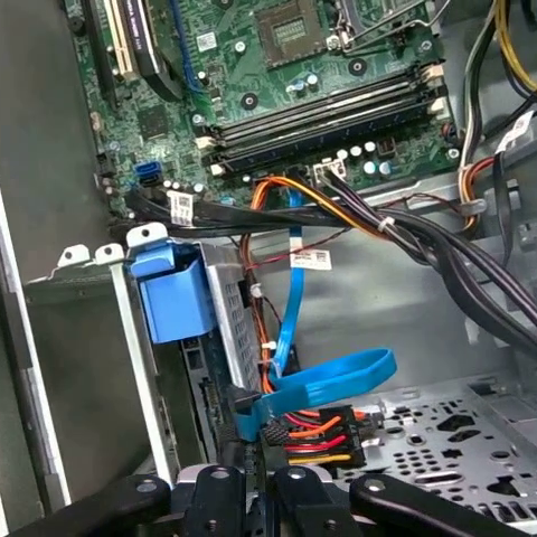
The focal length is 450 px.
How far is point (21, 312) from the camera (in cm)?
18.3
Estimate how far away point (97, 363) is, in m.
0.272
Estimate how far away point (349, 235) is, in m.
0.317
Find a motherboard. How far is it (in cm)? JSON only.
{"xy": [214, 95], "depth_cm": 31.6}
